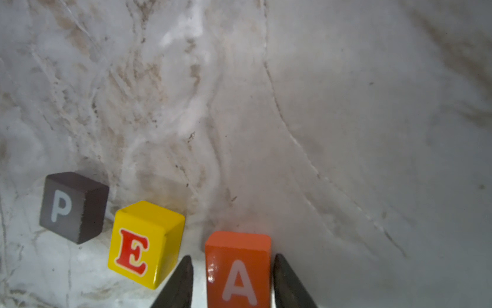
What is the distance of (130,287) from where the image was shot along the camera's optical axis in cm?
11.4

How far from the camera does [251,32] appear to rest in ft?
0.31

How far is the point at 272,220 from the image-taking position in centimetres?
9.8

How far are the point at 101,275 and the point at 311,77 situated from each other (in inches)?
6.29

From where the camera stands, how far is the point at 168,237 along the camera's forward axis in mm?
90

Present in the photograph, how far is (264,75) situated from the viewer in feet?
0.31

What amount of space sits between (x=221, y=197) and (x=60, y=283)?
0.417 ft

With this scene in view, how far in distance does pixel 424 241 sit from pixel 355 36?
86 mm

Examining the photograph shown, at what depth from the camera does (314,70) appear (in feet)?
0.30

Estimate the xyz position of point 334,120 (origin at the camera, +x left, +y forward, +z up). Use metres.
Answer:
(-0.039, 0.091, 0.014)

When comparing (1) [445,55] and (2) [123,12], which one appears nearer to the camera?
(1) [445,55]

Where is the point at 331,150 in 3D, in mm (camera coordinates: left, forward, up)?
(-38, 92, 2)

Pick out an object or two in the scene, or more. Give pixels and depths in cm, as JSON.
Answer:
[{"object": "block", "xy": [238, 275], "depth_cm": 8.6}]

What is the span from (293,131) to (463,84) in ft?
0.22

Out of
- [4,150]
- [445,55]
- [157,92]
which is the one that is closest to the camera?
[445,55]

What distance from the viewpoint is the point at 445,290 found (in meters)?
0.09

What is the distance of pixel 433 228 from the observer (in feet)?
0.28
